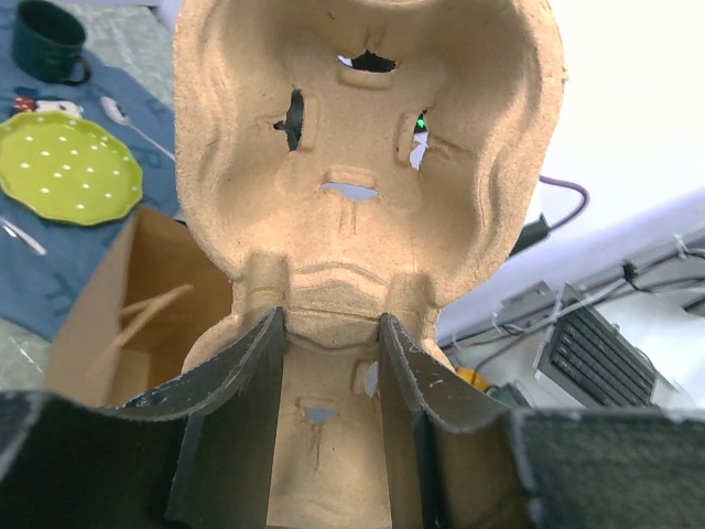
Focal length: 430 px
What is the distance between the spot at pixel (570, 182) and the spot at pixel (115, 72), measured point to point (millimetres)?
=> It comes to 845 mm.
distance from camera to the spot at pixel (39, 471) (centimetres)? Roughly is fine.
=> About 4 cm from the camera.
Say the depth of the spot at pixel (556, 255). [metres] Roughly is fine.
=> 0.85 m.
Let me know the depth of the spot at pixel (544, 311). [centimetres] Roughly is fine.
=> Somewhere near 86 cm.
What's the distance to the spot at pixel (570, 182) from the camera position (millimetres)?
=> Roughly 770 mm.
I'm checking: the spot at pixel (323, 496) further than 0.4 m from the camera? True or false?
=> false
